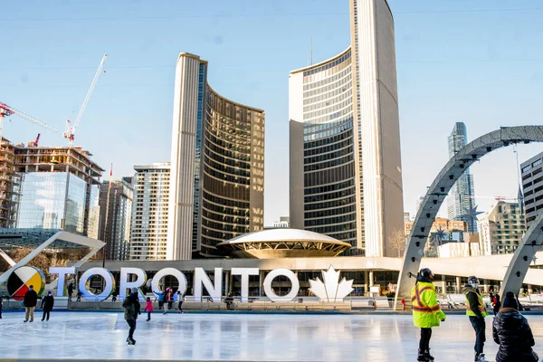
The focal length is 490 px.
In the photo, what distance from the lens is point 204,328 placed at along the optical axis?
2005cm

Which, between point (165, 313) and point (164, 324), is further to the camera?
point (165, 313)

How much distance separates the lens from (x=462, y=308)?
34.6m

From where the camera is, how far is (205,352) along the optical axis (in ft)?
40.5

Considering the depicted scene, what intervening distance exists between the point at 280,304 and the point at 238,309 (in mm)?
3119

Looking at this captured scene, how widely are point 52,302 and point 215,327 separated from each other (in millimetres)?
9863

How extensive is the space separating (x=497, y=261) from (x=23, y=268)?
2529 inches

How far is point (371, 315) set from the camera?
30.6 meters

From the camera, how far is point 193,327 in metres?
20.6

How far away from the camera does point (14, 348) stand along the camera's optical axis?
13117mm

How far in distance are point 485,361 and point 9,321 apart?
22.6 meters

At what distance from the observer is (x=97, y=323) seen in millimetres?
23000

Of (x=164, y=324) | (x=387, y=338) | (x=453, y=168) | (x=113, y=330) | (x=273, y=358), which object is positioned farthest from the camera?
(x=453, y=168)

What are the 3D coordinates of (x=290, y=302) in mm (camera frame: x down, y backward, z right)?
(9185, -37219, 1468)

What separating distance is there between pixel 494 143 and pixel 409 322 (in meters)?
10.6

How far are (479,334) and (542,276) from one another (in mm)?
62415

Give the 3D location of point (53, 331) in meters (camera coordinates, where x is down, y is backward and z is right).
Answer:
(5.65, -18.48, -8.16)

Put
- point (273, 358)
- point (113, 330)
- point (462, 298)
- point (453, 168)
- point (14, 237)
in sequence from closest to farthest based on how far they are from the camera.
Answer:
point (273, 358) < point (113, 330) < point (453, 168) < point (462, 298) < point (14, 237)

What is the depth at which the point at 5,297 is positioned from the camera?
42312mm

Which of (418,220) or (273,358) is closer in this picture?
(273,358)

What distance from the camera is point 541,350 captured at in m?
12.5

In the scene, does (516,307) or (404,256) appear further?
(404,256)

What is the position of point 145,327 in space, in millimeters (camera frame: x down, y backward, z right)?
(6232, -21031, -5383)
